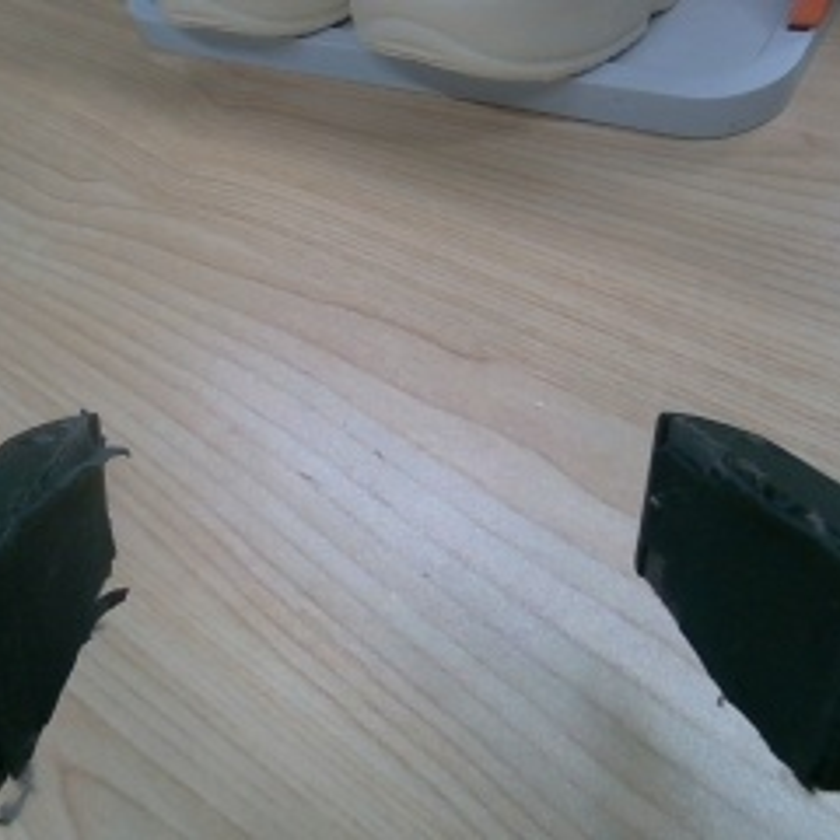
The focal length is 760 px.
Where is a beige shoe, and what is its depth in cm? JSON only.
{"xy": [491, 40], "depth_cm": 19.4}
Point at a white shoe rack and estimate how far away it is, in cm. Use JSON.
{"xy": [705, 78], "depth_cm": 19.4}
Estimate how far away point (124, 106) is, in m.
0.283
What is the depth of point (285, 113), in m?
0.254
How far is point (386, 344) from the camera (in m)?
0.192
